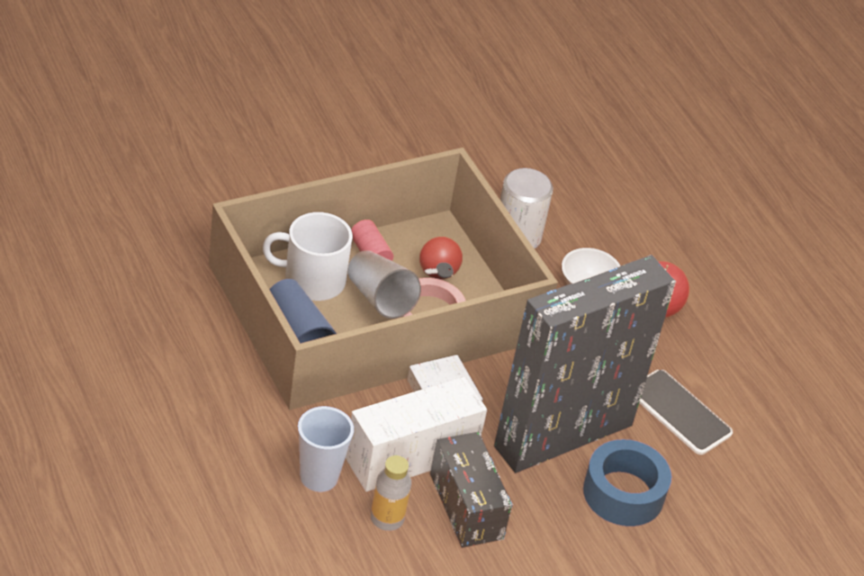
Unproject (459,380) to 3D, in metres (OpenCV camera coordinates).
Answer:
(0.037, 0.124, 2.699)

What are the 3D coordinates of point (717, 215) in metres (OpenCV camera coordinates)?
(0.448, -0.114, 3.150)

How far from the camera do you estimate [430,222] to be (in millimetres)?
3049

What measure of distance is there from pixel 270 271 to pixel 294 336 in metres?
0.27

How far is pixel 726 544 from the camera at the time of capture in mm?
2681

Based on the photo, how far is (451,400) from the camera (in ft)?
8.76

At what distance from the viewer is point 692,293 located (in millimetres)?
3017

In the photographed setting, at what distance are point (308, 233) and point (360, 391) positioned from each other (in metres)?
0.27

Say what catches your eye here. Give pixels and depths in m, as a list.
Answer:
- mug [315, 254]: 2.838 m
- key [442, 270]: 2.909 m

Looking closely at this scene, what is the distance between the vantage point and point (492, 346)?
285.9 centimetres

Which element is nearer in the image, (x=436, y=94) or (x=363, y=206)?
(x=363, y=206)

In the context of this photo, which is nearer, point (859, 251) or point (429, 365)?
point (429, 365)

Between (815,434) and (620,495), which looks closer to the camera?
(620,495)

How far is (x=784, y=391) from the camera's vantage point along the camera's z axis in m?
2.90

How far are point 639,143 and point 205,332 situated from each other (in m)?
0.83

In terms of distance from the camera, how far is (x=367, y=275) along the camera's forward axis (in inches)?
112.19

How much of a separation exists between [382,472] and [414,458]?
3.82 inches

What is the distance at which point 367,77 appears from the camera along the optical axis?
129.13 inches
